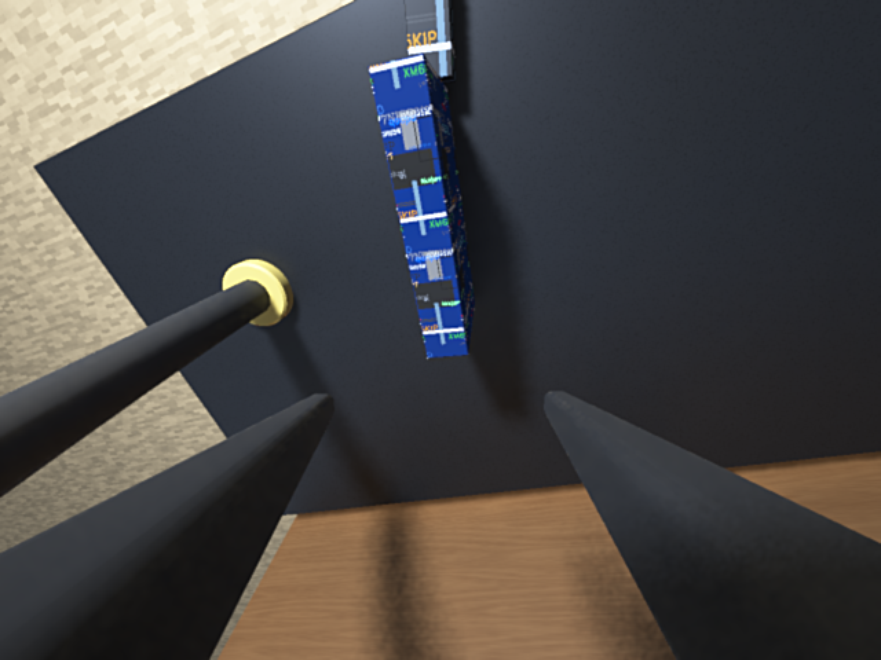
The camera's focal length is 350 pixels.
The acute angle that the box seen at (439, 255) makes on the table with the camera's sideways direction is 81°.
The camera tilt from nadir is 27°.
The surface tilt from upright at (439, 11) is 90°.
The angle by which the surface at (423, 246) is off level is 0°.
